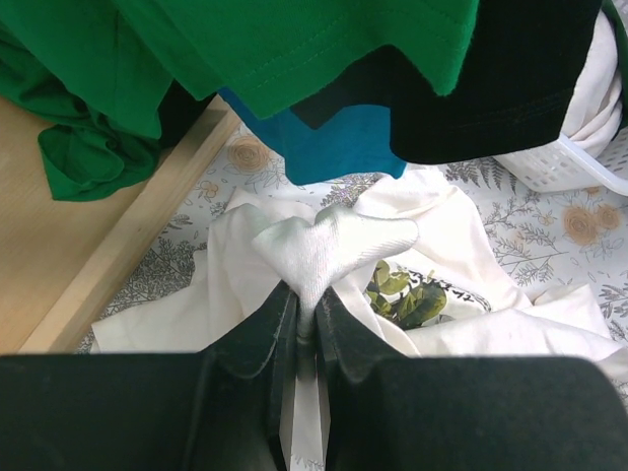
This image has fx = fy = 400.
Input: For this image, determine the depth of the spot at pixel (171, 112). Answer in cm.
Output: 30.8
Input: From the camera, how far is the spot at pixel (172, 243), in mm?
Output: 344
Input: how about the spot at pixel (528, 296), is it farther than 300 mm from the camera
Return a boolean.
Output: true
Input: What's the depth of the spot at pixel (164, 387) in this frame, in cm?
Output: 3.2
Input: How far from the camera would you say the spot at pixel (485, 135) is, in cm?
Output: 15.3
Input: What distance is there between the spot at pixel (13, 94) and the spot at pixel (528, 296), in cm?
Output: 49.9
